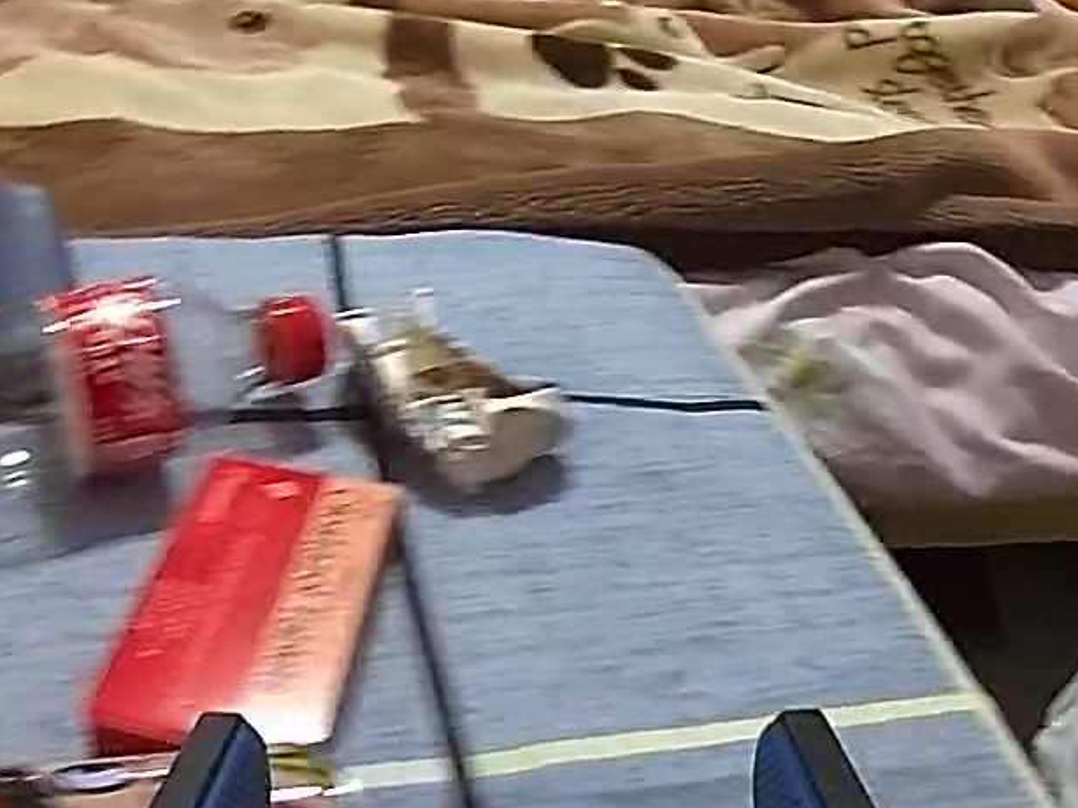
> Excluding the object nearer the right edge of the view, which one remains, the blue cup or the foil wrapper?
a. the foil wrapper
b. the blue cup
b
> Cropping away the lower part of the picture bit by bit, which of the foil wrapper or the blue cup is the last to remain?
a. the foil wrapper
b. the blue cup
b
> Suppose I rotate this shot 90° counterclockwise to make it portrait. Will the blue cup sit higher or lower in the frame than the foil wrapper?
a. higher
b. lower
b
